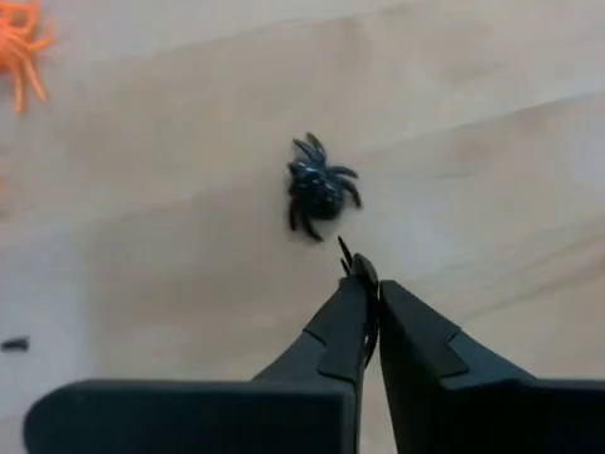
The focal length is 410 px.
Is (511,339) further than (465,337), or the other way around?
(511,339)

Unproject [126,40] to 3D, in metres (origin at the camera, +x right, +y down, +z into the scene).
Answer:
(-0.049, -0.052, 0.118)

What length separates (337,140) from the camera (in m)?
0.128

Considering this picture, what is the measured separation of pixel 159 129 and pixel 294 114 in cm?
3.9

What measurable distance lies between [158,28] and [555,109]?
0.443ft

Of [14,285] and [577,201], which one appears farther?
[577,201]

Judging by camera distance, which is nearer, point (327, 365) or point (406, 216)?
point (327, 365)

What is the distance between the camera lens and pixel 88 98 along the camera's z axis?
117 mm

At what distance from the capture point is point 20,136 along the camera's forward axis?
0.115 metres

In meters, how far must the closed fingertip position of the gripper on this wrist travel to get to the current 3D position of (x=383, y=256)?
0.027

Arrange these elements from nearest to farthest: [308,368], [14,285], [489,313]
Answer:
[308,368]
[14,285]
[489,313]

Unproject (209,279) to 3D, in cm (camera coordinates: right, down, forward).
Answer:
(-2.7, 1.6, 12.4)

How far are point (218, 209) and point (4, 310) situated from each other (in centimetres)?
6.2

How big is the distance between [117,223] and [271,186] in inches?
1.76

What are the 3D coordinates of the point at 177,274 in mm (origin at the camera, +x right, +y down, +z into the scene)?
(-36, 14, 122)

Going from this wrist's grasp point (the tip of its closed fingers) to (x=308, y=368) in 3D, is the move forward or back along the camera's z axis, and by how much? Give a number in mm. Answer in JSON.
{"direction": "back", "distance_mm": 47}

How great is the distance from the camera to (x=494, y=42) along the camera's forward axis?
0.447 feet

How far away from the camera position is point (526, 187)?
0.459 ft

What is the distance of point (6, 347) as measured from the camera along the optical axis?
0.380 feet

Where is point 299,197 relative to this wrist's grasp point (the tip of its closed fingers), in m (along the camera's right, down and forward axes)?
(-0.020, -0.029, 0.019)

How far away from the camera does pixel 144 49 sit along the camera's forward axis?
11.9 centimetres

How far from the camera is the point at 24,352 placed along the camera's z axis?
11.7 centimetres

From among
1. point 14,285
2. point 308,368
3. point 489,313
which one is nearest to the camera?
point 308,368

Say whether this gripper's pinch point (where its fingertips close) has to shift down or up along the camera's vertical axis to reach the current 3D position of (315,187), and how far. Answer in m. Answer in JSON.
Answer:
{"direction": "up", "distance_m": 0.032}

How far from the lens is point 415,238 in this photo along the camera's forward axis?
0.134m

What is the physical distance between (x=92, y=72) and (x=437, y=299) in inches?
4.92
